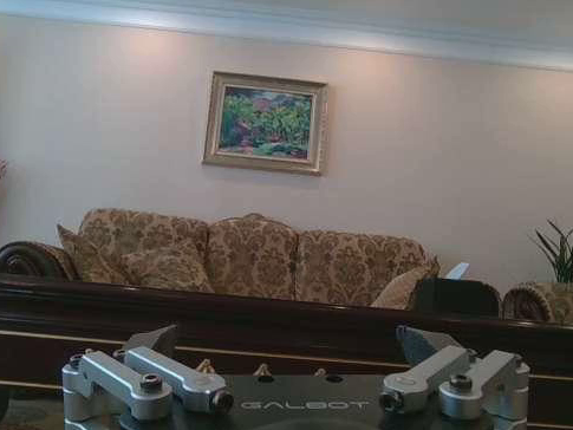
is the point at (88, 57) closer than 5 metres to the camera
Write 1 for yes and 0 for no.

1

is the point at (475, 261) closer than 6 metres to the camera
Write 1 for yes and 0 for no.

1

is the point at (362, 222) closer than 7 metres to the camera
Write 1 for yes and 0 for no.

1

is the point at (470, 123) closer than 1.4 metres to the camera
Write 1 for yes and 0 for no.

0

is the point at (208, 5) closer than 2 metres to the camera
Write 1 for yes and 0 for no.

0

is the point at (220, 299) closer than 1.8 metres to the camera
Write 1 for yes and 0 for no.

1

